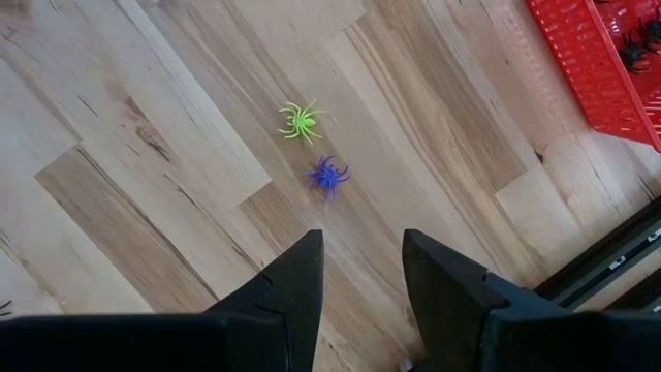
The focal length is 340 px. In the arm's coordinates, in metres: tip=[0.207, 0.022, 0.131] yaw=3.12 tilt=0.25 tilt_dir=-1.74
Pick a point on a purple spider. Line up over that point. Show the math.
Purple spider: at (327, 175)
Spot straight below the gripper: (342, 190)
Gap right in the image ≈ -0.011 m
Gap up in the image ≈ 0.012 m
Image right, in the arm's axes = (cos(yaw), sin(yaw)) = (cos(3.12), sin(3.12)) = (-1.000, 0.022)
Image up, in the arm's axes = (-sin(yaw), cos(yaw)) = (-0.022, -1.000)
Move = gap right × image right + gap up × image up = -0.011 × (-1.000, 0.022) + 0.012 × (-0.022, -1.000) = (0.011, -0.012) m
Target = tip + move = (0.207, 0.022) + (0.011, -0.012) = (0.218, 0.010) m
Length of the move = √(0.011² + (-0.012)²) = 0.016 m
Lined up already (within 0.02 m)? 0.016 < 0.02, so yes
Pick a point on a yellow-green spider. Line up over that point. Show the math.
Yellow-green spider: at (301, 122)
Spot straight below the gripper: (342, 190)
Gap right in the image ≈ -0.031 m
Gap up in the image ≈ 0.050 m
Image right, in the arm's axes = (cos(yaw), sin(yaw)) = (cos(3.12), sin(3.12)) = (-1.000, 0.022)
Image up, in the arm's axes = (-sin(yaw), cos(yaw)) = (-0.022, -1.000)
Move = gap right × image right + gap up × image up = -0.031 × (-1.000, 0.022) + 0.050 × (-0.022, -1.000) = (0.030, -0.051) m
Target = tip + move = (0.207, 0.022) + (0.030, -0.051) = (0.237, -0.029) m
Length of the move = √(0.030² + (-0.051)²) = 0.059 m
Lined up already (within 0.02 m)? 0.059 ≥ 0.02, so no
